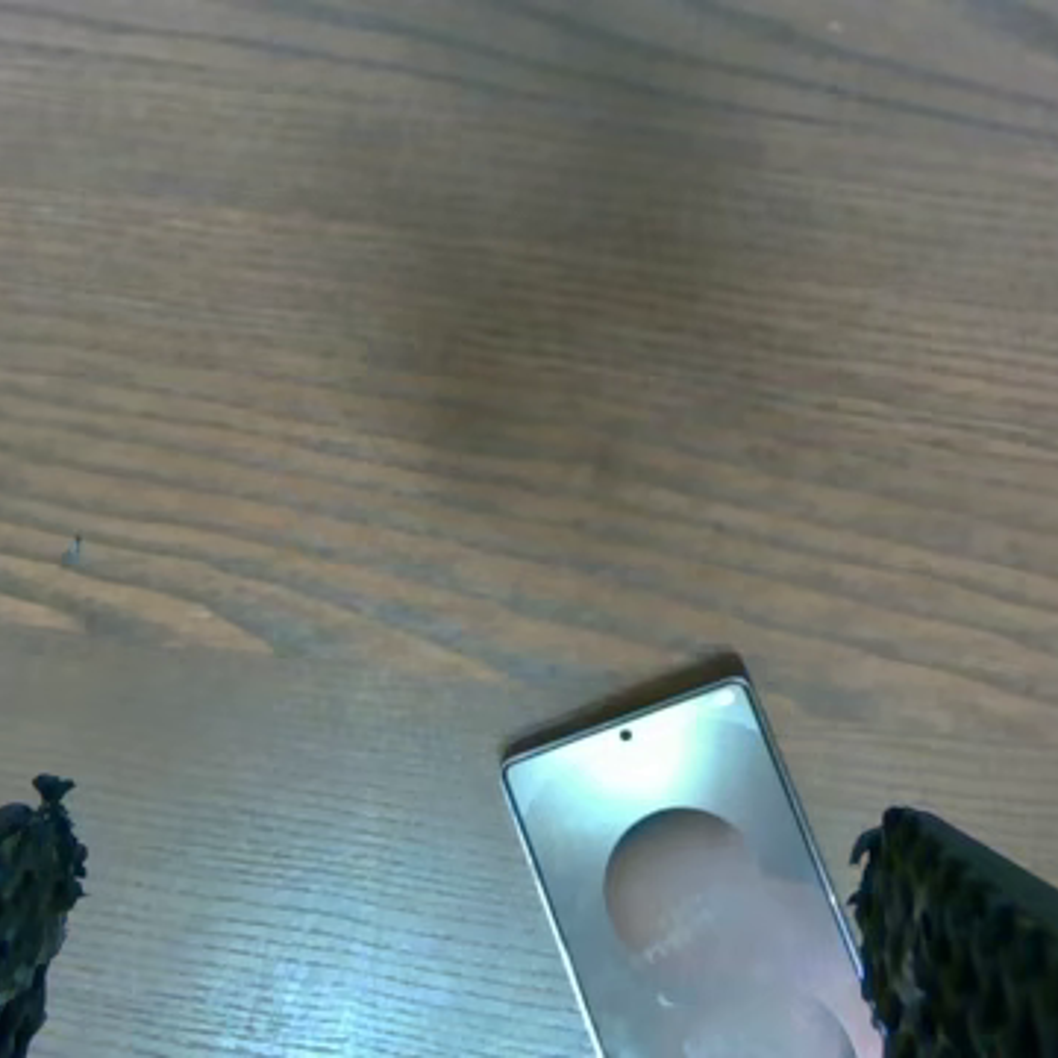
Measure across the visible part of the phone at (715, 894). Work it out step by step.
Real size ≈ 7.8 cm
Endpoints: (561, 951), (818, 858)
Apparent size = √((818 − 561)² + (951 − 858)²) = 273 px
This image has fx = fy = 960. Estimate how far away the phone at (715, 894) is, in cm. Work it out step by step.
Distance from the camera = focal length × real size / apparent size = 960 × 7.8 / 273 = 27.4 cm
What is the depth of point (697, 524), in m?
0.29
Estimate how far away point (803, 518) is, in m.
0.29
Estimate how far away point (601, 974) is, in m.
0.27
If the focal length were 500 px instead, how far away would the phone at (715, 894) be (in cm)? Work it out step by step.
Distance from the camera = focal length × real size / apparent size = 500 × 7.8 / 273 = 14.3 cm
